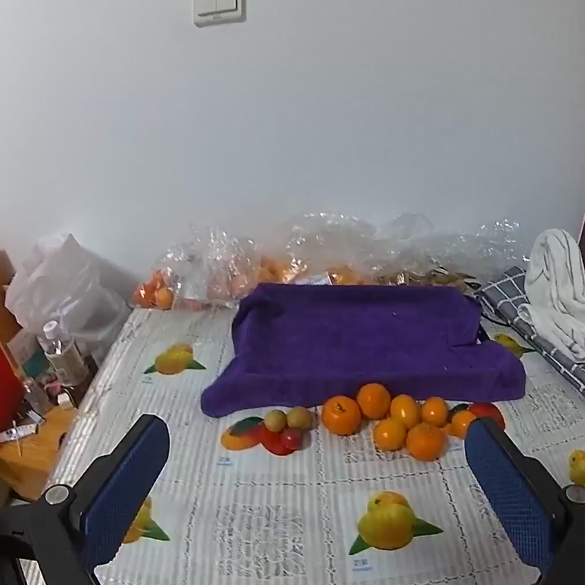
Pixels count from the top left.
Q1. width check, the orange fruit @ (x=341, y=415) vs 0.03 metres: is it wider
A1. Yes.

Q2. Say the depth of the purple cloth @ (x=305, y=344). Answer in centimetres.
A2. Estimated at 49.2 centimetres.

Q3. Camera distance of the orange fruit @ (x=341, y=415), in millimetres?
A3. About 354 millimetres.

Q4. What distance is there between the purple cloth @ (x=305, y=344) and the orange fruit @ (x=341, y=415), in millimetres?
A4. It comes to 157 millimetres.

